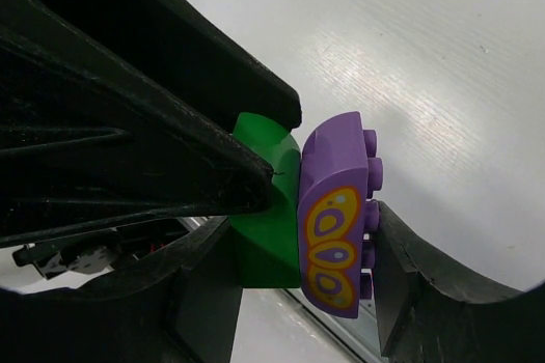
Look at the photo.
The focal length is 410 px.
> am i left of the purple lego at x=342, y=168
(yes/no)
yes
